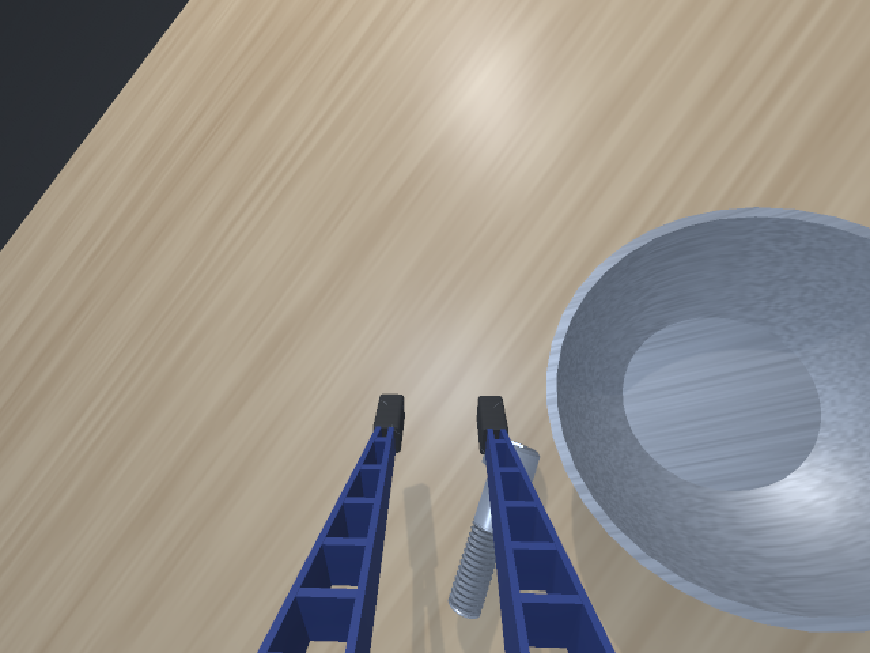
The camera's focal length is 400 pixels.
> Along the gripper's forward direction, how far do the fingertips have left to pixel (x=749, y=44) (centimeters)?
8.8 cm
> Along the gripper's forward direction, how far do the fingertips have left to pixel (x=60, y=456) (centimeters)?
3.7 cm
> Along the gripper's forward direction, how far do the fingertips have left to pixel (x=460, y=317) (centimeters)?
3.9 cm
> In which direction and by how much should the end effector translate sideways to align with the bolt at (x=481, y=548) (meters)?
0.014 m to the right
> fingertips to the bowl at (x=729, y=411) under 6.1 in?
Yes
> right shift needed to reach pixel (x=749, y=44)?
Yes
